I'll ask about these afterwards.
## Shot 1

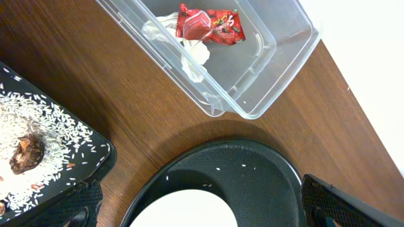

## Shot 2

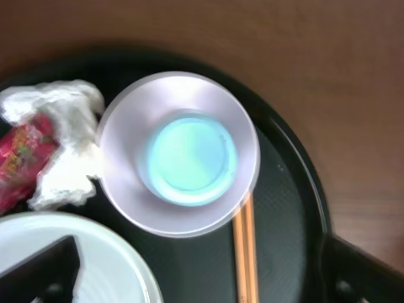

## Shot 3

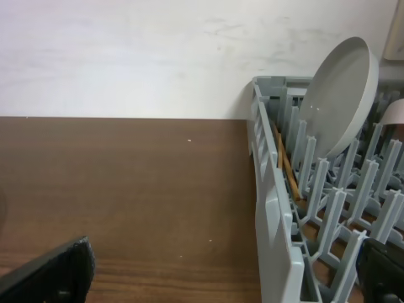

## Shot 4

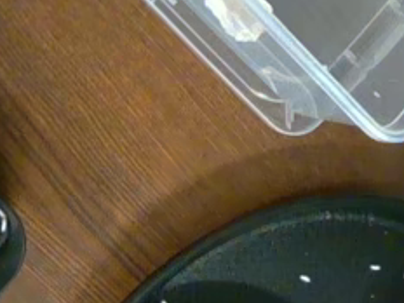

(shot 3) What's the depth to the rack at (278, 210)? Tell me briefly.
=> 22.2 cm, roughly.
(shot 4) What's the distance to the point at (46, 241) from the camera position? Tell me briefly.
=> Close to 30.7 cm.
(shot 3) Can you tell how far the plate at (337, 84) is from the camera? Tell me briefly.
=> Its depth is about 38.7 cm.
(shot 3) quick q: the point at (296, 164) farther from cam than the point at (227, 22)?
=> no
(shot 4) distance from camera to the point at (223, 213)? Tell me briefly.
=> The point at (223, 213) sits about 33.3 cm away.
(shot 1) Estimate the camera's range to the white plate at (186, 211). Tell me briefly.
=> About 32.1 cm from the camera.
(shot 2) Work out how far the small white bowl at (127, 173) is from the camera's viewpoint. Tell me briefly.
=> 20.9 cm, roughly.
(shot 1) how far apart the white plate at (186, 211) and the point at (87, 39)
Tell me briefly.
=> They're about 28.9 cm apart.
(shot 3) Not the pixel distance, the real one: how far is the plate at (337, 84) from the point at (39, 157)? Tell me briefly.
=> They're about 50.5 cm apart.
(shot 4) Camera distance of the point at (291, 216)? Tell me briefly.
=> About 33.7 cm from the camera.
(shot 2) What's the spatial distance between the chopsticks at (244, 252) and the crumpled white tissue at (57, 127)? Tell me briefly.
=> roughly 19.3 cm
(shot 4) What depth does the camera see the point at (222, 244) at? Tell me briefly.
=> It's about 32.8 cm away.
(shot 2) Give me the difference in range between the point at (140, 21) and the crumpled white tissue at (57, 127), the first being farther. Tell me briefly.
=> 4.4 cm behind.
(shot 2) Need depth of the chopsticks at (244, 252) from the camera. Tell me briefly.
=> About 25.1 cm from the camera.
